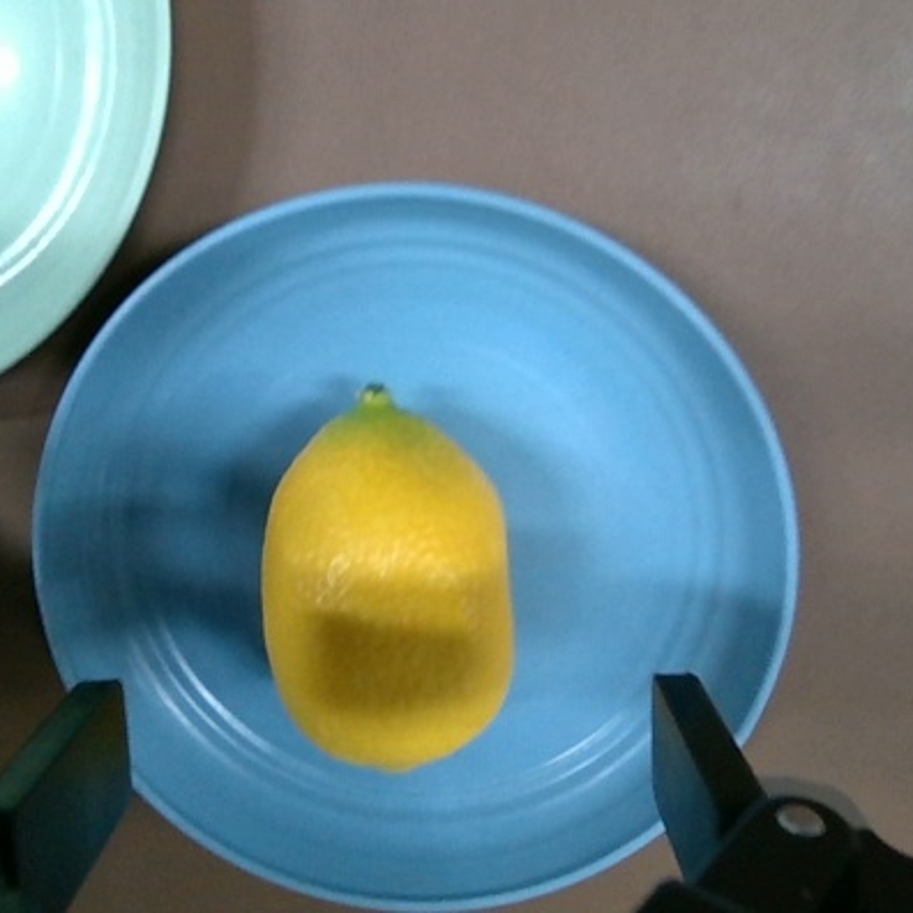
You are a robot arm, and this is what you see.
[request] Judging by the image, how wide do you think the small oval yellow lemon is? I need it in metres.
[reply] 0.056
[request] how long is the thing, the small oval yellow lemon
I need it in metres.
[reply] 0.088
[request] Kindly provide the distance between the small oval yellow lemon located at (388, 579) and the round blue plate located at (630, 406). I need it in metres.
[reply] 0.084
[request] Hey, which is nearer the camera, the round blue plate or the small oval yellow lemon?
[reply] small oval yellow lemon
